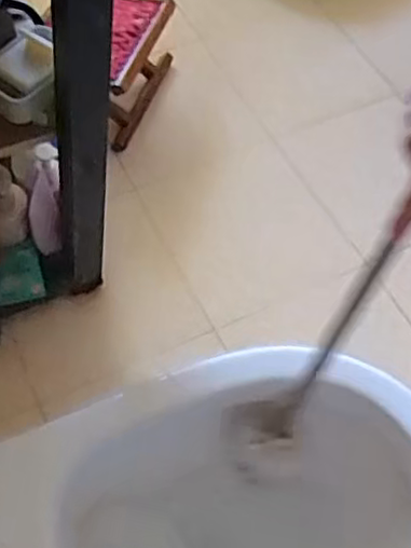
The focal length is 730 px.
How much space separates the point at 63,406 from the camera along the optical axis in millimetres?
1107

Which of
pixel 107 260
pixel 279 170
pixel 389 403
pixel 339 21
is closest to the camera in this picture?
pixel 389 403

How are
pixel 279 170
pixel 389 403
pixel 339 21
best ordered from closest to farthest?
1. pixel 389 403
2. pixel 279 170
3. pixel 339 21

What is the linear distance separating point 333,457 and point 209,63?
881 mm

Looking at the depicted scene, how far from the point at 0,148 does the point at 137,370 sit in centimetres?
43.7

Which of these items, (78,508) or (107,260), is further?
(107,260)

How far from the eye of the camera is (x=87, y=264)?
108.7cm

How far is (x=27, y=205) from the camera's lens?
1051 mm

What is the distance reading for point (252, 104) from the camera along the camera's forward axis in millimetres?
1392

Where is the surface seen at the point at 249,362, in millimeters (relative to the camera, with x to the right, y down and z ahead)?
(41, 84, 745)

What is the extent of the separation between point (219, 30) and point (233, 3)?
76 mm

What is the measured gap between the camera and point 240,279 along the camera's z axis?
1.237 m

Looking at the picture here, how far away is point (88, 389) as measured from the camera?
3.718 feet

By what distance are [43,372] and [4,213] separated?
0.829 ft

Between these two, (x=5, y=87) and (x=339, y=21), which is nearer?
(x=5, y=87)

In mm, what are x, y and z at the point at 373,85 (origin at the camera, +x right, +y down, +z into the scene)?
(330, -372, 1436)

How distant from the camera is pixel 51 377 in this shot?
111.8cm

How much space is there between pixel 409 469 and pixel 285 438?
0.119 metres

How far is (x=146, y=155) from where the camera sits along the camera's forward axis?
4.255 ft

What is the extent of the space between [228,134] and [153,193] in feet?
0.634

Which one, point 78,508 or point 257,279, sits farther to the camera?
point 257,279

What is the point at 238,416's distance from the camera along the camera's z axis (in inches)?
30.08

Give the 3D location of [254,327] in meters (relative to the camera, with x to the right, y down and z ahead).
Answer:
(0.074, 0.081, 1.202)
